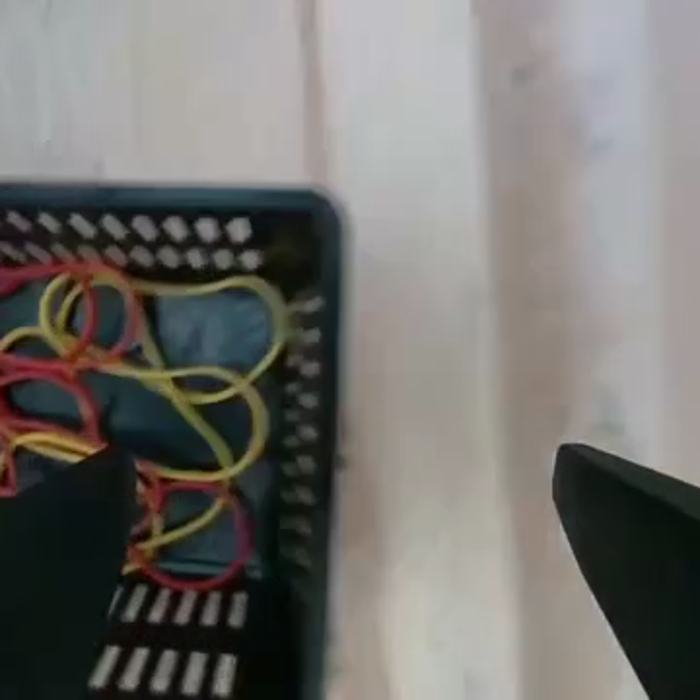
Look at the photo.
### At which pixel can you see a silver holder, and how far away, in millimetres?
not visible

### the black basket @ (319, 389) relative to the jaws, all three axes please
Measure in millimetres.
3 millimeters to the left, then 1 millimeter up, then 32 millimeters forward

